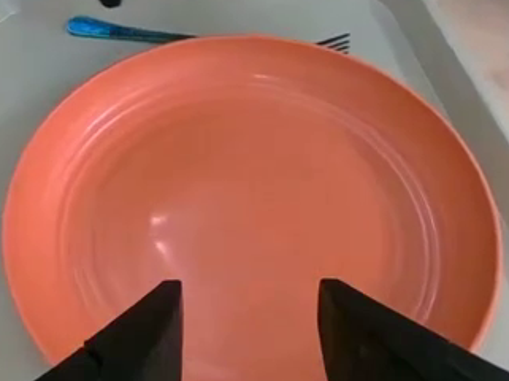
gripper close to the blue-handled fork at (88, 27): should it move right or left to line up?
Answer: left
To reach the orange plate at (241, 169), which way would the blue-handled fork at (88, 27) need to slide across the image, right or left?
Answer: right
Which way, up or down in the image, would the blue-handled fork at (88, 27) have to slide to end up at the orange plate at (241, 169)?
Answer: down
